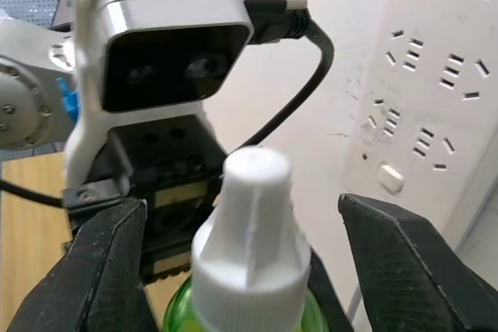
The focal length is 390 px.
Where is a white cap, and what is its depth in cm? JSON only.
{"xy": [250, 253], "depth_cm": 8.2}
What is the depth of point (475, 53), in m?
0.169
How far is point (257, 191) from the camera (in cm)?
7.8
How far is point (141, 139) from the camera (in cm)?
14.0
